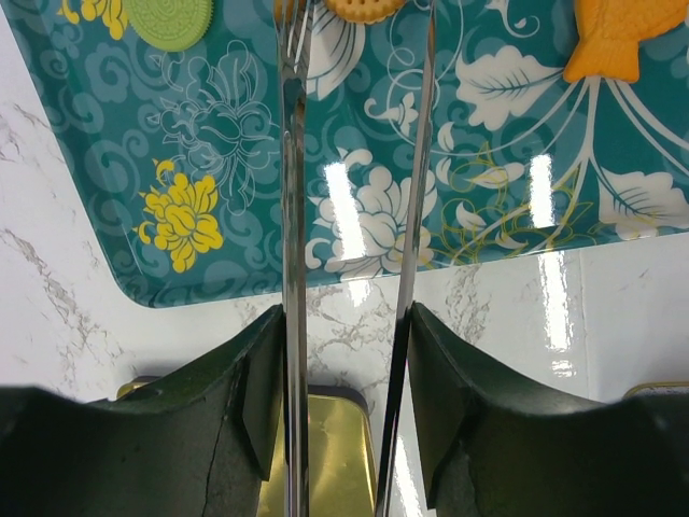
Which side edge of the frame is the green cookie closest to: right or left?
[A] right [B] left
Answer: [B]
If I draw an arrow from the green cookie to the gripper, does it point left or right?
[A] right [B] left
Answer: [A]
